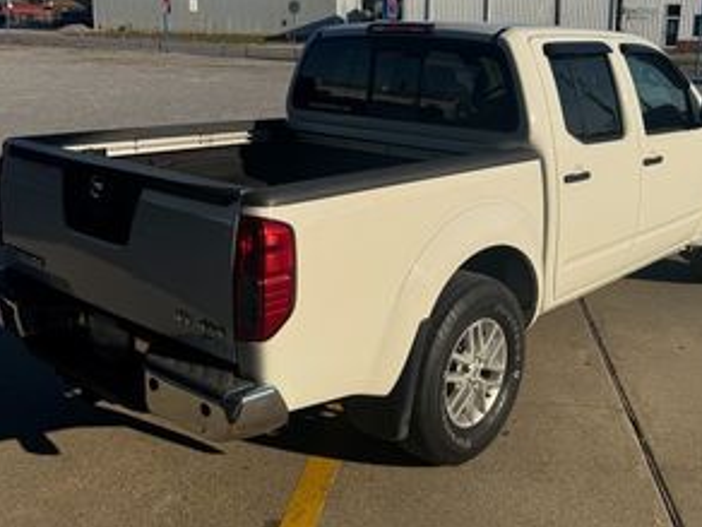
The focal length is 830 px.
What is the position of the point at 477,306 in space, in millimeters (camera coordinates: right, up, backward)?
(531, -179, -3497)

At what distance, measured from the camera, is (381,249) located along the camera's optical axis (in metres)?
3.05

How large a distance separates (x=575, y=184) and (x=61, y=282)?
7.96 feet

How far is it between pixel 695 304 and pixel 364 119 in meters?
2.78

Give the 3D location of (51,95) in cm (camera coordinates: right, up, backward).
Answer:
(-676, 381, -1872)

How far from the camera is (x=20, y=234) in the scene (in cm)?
374

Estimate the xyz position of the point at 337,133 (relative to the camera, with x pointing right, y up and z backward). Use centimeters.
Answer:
(-8, 76, -481)

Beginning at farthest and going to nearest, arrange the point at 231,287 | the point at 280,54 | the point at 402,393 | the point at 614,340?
the point at 280,54 > the point at 614,340 > the point at 402,393 > the point at 231,287

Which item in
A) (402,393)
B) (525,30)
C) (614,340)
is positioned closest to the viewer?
(402,393)

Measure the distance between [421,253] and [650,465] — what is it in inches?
56.0

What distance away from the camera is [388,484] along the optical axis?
11.6 ft

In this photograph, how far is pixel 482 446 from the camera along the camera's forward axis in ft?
12.2

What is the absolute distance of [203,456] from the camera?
3.78 m

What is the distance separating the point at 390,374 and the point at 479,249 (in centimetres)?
67

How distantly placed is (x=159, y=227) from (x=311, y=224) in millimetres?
578

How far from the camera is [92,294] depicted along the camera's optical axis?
337 centimetres

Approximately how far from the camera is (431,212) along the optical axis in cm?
324

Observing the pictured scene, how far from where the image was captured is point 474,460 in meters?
3.73

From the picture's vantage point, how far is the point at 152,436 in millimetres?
3939

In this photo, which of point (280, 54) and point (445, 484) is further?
point (280, 54)

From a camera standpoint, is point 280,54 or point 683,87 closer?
point 683,87

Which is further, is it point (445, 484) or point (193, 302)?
point (445, 484)

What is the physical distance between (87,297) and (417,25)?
7.07 feet
